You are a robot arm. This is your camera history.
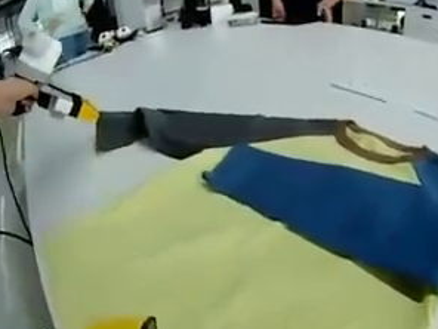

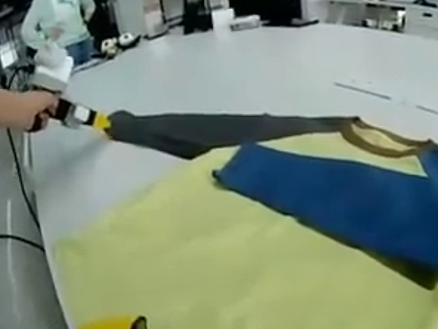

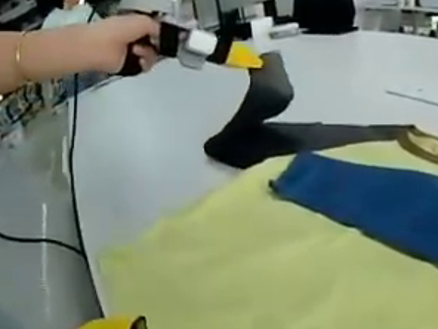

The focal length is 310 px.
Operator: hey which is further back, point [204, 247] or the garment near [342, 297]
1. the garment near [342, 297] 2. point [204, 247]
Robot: 2
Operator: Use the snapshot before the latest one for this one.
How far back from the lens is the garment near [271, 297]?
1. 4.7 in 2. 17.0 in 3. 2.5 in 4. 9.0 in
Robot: 4
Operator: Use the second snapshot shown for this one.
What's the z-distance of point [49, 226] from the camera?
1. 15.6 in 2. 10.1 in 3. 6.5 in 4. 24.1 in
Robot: 1
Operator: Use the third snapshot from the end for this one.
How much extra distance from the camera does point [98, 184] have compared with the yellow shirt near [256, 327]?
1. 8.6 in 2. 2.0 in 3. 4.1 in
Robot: 1
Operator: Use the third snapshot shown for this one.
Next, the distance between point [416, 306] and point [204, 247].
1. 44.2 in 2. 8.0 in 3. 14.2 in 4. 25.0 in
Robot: 2
